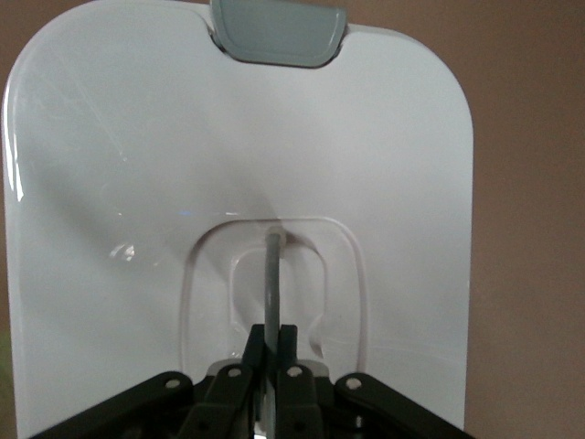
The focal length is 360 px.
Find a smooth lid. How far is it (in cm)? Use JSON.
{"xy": [120, 182], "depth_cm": 16.4}
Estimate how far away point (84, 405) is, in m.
0.166
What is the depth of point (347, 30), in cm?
18.6
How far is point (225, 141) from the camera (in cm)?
17.4
